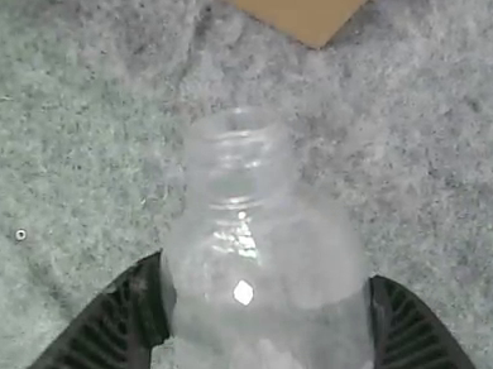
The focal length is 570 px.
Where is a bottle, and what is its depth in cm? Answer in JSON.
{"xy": [266, 277], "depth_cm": 12.5}
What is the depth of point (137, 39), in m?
0.17
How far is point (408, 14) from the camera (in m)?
0.19
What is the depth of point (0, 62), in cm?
16.4
